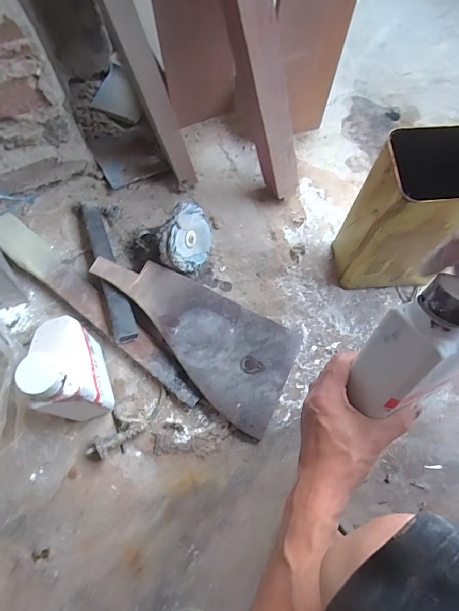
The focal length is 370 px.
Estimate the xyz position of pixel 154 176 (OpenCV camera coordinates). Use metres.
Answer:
(-0.143, -0.246, 0.696)

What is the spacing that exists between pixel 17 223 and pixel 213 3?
1.540 ft

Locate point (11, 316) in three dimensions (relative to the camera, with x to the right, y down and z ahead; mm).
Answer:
(-350, 18, 586)

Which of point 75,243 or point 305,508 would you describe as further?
point 75,243

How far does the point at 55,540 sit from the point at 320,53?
0.812 metres

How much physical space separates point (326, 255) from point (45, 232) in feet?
1.637

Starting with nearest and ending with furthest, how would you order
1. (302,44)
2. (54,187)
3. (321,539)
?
(321,539)
(302,44)
(54,187)

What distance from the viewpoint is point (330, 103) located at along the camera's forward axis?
783 mm

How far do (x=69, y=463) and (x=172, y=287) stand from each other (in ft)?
0.969

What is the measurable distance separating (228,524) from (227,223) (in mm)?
483

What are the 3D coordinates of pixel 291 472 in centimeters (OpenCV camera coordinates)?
(9.0, 24.4, 53.3)

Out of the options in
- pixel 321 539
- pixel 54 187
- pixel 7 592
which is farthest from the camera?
pixel 54 187

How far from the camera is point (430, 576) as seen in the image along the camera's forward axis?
0.147 m

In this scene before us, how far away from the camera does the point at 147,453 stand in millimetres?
531

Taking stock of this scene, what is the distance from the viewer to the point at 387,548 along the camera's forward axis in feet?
0.516

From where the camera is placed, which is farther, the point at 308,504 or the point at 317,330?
the point at 317,330

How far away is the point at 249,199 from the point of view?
69.9cm

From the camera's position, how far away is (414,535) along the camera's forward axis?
154 millimetres

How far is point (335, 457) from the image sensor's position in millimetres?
328

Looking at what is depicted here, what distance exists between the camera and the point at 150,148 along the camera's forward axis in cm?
73.6

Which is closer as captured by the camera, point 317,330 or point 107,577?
point 107,577

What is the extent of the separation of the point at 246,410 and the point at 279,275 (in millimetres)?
240

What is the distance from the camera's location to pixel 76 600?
46.0cm
